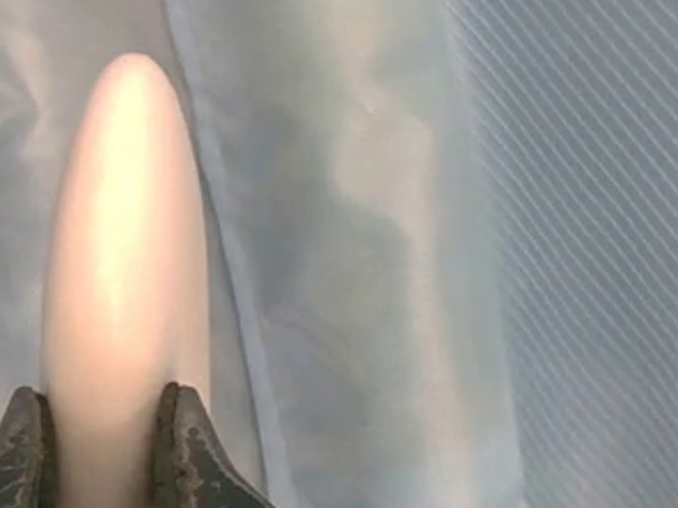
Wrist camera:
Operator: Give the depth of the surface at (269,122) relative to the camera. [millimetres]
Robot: Around 260 millimetres.
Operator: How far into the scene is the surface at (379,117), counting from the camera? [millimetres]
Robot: Around 251 millimetres.
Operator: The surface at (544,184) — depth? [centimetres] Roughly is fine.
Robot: Around 27 centimetres.
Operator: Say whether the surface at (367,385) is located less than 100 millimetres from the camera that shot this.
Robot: No.
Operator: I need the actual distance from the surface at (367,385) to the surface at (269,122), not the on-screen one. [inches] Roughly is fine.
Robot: Around 3 inches.
